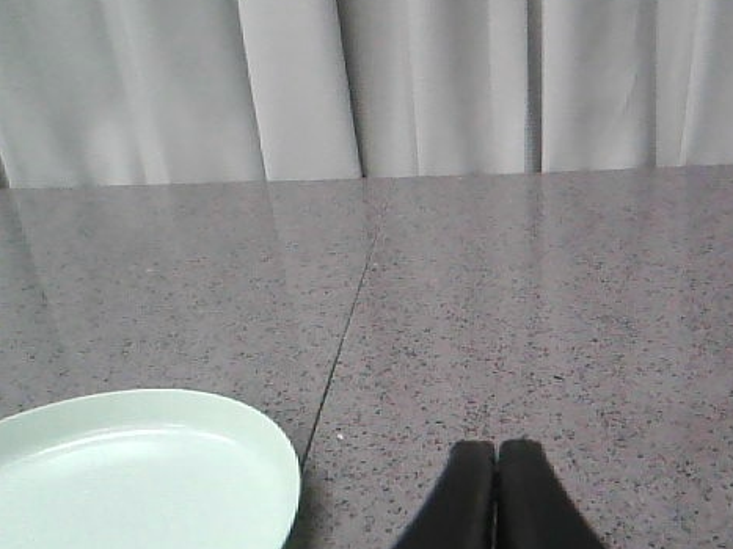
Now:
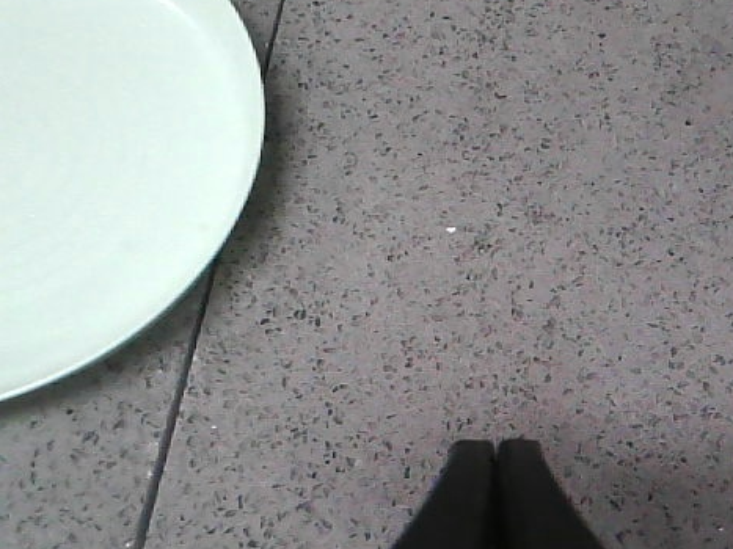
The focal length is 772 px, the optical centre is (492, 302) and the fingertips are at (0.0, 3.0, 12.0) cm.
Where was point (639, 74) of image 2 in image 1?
[593, 432]
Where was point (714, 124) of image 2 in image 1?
[662, 454]
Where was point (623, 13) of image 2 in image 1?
[572, 400]
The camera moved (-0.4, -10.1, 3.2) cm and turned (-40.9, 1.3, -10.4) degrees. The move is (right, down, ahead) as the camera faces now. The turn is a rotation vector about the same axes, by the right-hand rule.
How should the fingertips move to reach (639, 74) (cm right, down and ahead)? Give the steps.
Same point in image 1: (593, 432)
Lens distortion: small
With the camera's turn undone = (593, 432) rotated by (40.9, -1.3, 10.4) degrees = (616, -145)
Shift in y = -145 - 74 = -219 px
Pixels from centre = -145 - 302 = -447 px
Depth = (focal length * move down - pixels from centre * move ahead) / shift = (772 * (-10.1) - (-447) * 3.2) / (-219) = (-7797.2 - (-1430.4)) / (-219) = -6366.8 / (-219) = 29.1 cm
Right of the camera = (x - centre x) * depth / focal length = (639 - 492) * 29.1 / 772 = 5.5 cm
Down from the camera = (y - centre y) * depth / focal length = (74 - 302) * 29.1 / 772 = -8.6 cm
Offset = (right, down, depth) - fingertips = (5.5, -8.6, 29.1) - (0.0, 3.0, 12.0) = (5.5, -11.6, 17.1) cm
Would closing now pinch that exact spot? no
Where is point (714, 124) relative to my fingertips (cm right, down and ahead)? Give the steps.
Same point in image 1: (662, 454)
Lens distortion: small
With the camera's turn undone = (662, 454) rotated by (40.9, -1.3, 10.4) degrees = (683, -102)
Shift in y = -102 - 124 = -226 px
Pixels from centre = -102 - 302 = -404 px
Depth = (focal length * move down - pixels from centre * move ahead) / shift = (772 * (-10.1) - (-404) * 3.2) / (-226) = (-7797.2 - (-1292.8)) / (-226) = -6504.4 / (-226) = 28.8 cm
Right of the camera = (x - centre x) * depth / focal length = (714 - 492) * 28.8 / 772 = 8.3 cm
Down from the camera = (y - centre y) * depth / focal length = (124 - 302) * 28.8 / 772 = -6.6 cm
Offset = (right, down, depth) - fingertips = (8.3, -6.6, 28.8) - (0.0, 3.0, 12.0) = (8.3, -9.6, 16.8) cm
Would closing now pinch that exact spot? no
